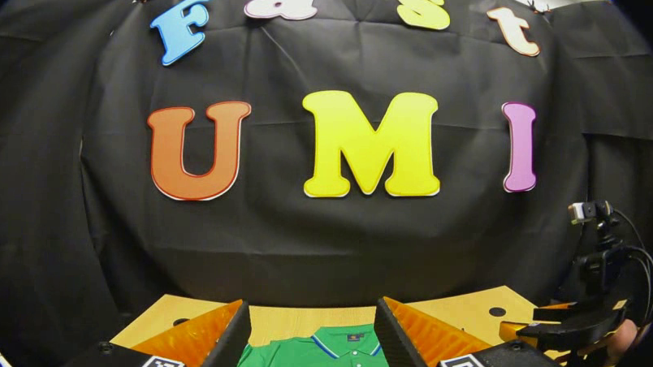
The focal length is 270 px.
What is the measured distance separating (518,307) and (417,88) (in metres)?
0.52

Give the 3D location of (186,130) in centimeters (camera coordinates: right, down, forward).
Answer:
(-25.1, -11.4, 41.3)

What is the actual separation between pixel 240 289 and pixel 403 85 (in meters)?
0.53

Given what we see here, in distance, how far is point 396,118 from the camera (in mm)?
426

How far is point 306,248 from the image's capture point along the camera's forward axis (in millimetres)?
436

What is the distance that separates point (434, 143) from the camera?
432 millimetres

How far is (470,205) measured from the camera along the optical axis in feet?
1.45

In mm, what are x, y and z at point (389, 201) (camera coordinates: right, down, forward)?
(108, 35, 436)

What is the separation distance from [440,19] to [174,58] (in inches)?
21.86

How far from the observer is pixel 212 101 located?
1.352ft

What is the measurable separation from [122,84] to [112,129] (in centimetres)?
11.7

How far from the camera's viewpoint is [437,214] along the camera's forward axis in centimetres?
44.1

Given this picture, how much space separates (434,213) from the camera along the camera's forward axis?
440 mm

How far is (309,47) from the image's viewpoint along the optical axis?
411 millimetres

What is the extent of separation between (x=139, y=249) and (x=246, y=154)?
32.8 cm

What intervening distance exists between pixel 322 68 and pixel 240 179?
0.26 metres

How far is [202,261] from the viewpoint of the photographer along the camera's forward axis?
0.43 metres

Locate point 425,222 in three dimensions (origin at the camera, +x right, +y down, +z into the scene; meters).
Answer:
(0.181, 0.077, 0.441)
